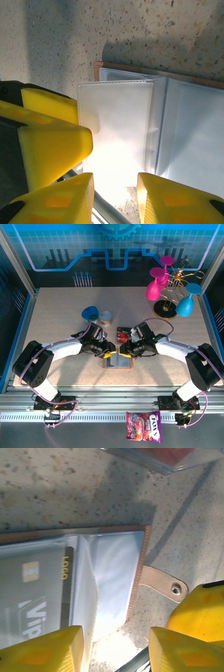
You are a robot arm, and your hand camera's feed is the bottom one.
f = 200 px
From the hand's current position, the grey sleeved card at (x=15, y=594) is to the left.
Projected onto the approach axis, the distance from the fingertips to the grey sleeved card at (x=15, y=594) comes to 1.5 centimeters.
